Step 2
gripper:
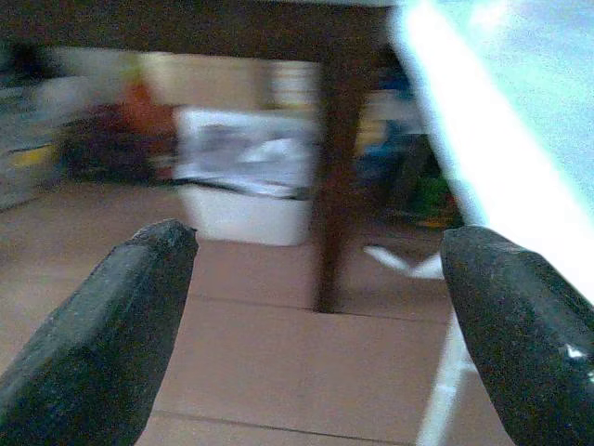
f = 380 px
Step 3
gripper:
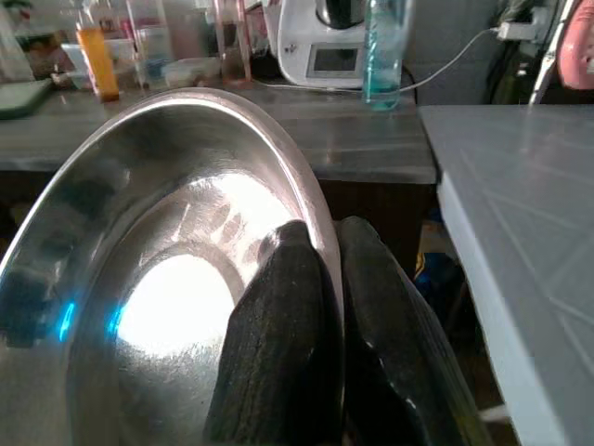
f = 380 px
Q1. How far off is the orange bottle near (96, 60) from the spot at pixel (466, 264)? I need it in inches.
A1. 33.9 inches

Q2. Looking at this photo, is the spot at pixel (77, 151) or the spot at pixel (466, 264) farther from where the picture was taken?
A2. The spot at pixel (466, 264)

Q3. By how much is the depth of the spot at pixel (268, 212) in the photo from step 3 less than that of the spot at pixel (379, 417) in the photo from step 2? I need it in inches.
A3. 24.9 inches

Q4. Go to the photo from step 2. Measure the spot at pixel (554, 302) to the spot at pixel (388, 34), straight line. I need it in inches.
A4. 19.1 inches

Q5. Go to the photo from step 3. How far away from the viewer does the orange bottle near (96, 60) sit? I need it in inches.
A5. 32.5 inches

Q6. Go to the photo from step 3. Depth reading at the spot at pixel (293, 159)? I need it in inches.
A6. 3.8 inches

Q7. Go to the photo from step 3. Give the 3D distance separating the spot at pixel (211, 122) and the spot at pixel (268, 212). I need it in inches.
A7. 1.4 inches

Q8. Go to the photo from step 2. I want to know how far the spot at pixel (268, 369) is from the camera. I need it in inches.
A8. 32.5 inches

